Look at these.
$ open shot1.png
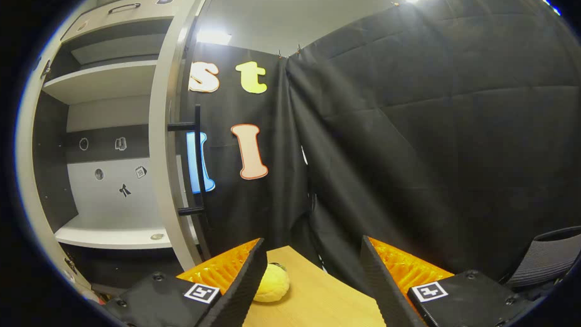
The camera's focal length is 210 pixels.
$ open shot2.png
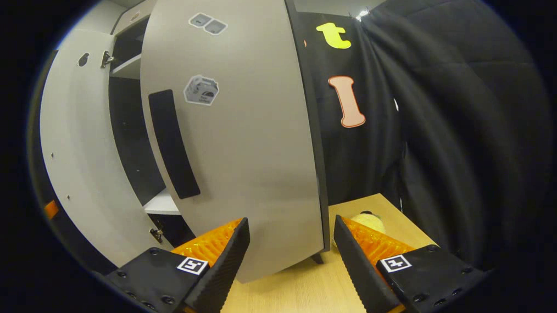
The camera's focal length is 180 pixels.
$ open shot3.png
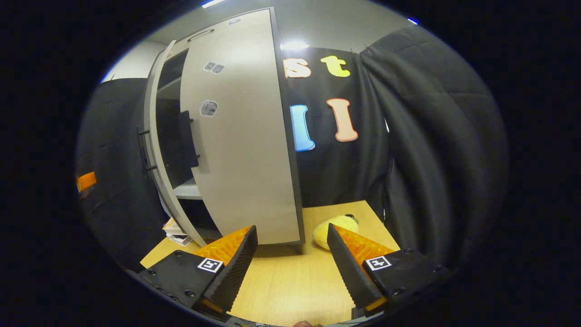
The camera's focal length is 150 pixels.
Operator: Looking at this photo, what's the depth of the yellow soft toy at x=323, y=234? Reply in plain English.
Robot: 46.6 centimeters.
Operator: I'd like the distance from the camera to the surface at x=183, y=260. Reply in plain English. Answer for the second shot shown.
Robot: Depth: 6.9 centimeters.
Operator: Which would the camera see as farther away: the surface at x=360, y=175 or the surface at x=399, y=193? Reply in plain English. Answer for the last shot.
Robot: The surface at x=360, y=175 sits farther back.
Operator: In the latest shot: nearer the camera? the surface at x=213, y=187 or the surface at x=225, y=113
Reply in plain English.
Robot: The nearer one is the surface at x=225, y=113.
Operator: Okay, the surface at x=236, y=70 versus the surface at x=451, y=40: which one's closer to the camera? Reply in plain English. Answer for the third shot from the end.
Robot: That's the surface at x=451, y=40.
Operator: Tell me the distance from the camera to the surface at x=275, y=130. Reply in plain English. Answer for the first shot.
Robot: That's 109.6 centimeters.
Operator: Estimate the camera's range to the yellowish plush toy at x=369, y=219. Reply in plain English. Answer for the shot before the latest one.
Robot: It's about 47.1 centimeters away.
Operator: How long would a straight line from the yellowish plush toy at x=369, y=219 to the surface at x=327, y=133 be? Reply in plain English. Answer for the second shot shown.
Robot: 47.2 centimeters
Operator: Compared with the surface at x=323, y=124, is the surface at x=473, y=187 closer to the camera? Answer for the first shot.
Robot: yes
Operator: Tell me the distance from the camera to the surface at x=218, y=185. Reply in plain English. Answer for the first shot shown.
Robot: The depth is 83.7 centimeters.
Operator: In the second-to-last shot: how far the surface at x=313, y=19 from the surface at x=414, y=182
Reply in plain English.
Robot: 124.2 centimeters or so.
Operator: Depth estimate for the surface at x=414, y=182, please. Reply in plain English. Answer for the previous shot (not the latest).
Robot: About 70.5 centimeters from the camera.
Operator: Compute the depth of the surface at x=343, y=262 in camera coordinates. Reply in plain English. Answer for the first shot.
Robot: That's 83.9 centimeters.
